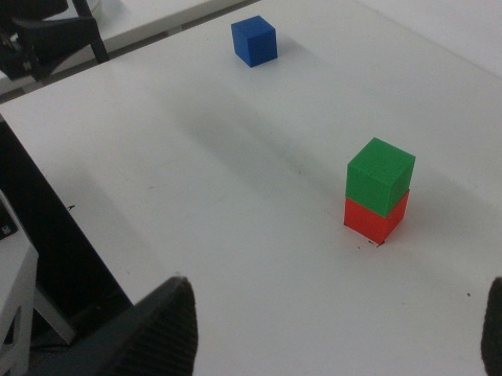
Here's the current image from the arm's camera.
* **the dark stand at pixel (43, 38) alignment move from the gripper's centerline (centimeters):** left by 23.4, then up by 5.5
